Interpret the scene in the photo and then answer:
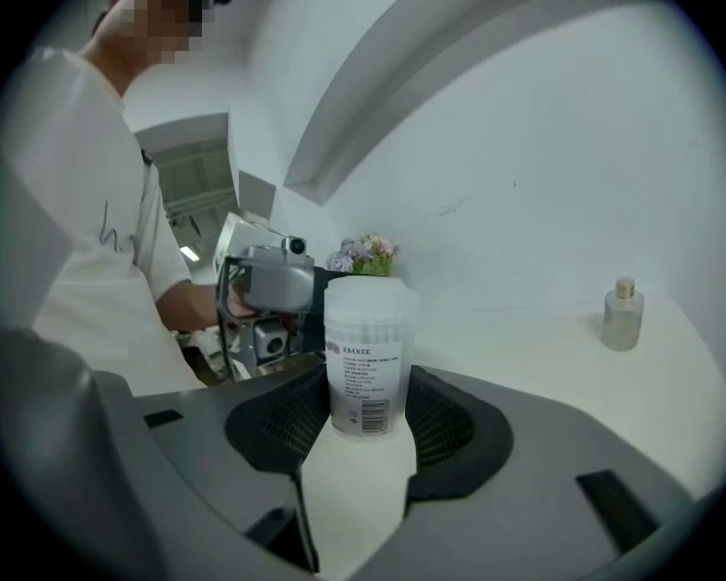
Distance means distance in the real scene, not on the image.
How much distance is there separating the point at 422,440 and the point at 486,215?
0.436m

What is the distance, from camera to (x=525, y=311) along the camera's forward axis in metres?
0.331

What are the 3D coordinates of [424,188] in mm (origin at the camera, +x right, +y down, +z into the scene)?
(163, -270, 420)

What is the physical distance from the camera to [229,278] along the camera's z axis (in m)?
0.146

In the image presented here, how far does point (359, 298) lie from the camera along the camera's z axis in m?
0.079

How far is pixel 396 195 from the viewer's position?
0.496 m

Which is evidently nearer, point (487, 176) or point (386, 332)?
point (386, 332)

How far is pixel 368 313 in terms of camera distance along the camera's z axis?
0.077m

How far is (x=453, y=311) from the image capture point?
504mm

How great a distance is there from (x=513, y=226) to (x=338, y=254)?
0.396 metres

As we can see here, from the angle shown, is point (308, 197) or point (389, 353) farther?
point (308, 197)

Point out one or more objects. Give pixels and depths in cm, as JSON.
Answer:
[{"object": "container", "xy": [368, 362], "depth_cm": 7.9}]

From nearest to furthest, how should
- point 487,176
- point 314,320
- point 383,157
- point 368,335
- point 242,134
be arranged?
point 368,335 → point 314,320 → point 487,176 → point 383,157 → point 242,134

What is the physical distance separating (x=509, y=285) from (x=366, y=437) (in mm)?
444

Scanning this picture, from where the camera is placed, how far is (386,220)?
0.565 meters

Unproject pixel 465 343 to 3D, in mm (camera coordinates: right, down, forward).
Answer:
(221, 119, 353)

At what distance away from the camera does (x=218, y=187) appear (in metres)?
2.289

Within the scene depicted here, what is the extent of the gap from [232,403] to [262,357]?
12.1cm
